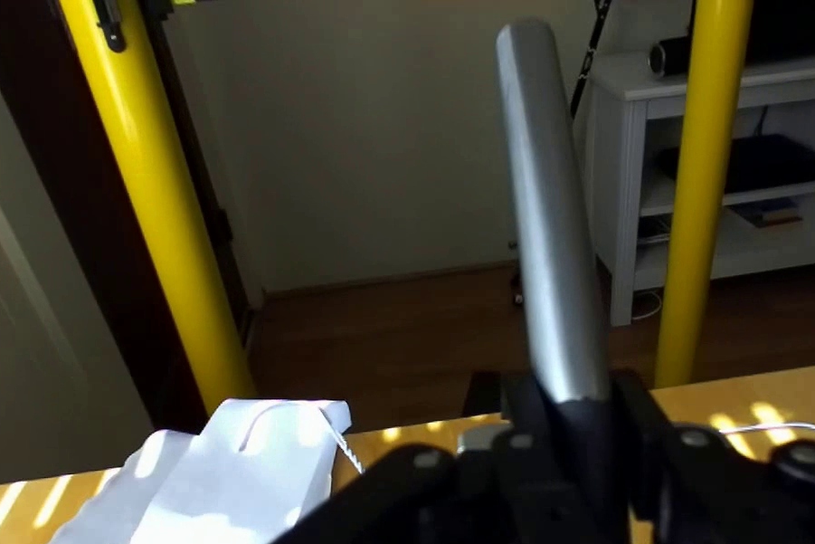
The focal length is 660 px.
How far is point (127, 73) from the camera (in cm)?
60.7
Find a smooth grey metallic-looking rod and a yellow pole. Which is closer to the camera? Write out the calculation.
Smooth grey metallic-looking rod: at (555, 252), depth ~ 15.7 cm
Yellow pole: at (121, 73), depth ~ 60.5 cm
Compare the depths: 15.7 < 60.5
Closer: smooth grey metallic-looking rod
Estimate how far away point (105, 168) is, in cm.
116.1
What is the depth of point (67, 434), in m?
0.884
